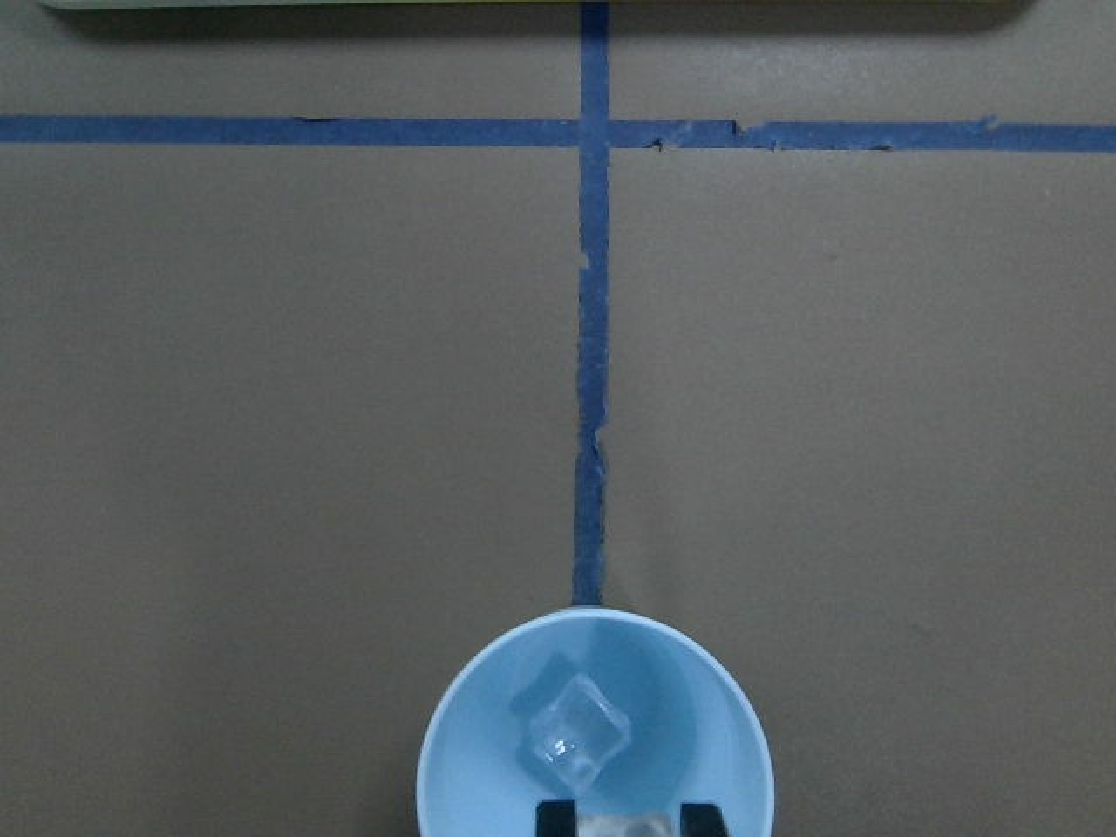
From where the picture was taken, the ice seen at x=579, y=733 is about twenty-five centimetres away.
